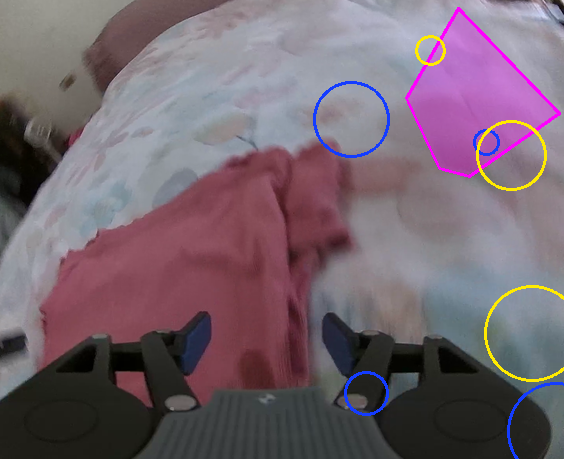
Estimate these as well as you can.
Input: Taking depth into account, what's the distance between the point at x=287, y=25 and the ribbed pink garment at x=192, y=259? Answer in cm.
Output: Close to 82.2 centimeters.
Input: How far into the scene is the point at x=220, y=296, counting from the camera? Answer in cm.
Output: Its depth is about 20.2 centimeters.
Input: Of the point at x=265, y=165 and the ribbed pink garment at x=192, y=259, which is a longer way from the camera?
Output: Farther: the point at x=265, y=165
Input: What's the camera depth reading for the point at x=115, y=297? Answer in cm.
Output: Approximately 26.5 centimeters.
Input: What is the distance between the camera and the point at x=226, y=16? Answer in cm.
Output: Depth: 113.6 centimeters.
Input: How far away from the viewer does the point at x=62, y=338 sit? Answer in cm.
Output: Its depth is about 23.9 centimeters.
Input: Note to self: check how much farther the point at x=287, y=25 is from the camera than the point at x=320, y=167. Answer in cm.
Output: 47.5 centimeters behind.
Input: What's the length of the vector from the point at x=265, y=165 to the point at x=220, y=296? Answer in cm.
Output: That's roughly 14.6 centimeters.
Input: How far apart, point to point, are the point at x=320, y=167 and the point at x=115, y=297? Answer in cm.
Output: Approximately 24.4 centimeters.
